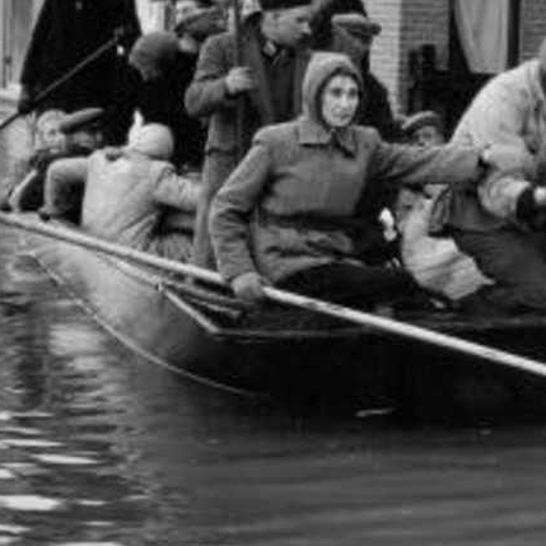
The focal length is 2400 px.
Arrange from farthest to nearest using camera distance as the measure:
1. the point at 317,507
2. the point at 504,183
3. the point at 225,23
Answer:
the point at 225,23, the point at 504,183, the point at 317,507

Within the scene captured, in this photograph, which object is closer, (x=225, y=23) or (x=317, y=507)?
(x=317, y=507)

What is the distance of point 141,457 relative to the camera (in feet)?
29.0

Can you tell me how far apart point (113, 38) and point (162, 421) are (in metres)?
5.69

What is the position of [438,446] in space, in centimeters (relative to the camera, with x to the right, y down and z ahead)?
(64, 67, 923)

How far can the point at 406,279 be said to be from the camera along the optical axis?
974cm

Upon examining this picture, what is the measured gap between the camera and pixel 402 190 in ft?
35.9

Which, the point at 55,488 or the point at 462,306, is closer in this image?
the point at 55,488

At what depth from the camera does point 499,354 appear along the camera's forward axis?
8.73 metres

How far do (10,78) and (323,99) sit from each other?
24.1 meters

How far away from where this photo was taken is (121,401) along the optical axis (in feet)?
32.9

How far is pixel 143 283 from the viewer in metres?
10.6

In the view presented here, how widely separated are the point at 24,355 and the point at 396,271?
7.27 ft

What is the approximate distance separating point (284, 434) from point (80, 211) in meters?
3.42

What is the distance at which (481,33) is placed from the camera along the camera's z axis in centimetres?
2072

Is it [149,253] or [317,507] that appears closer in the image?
[317,507]

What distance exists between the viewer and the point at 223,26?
13.0 m

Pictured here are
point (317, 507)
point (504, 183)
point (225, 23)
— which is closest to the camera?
point (317, 507)

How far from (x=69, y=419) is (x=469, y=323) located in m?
1.66

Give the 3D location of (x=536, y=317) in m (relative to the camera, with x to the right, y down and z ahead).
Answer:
(1.03, 0.17, 9.38)

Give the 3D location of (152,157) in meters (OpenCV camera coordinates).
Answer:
(-0.59, -0.56, 11.67)

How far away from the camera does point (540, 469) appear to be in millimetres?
8780

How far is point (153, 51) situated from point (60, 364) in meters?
2.41
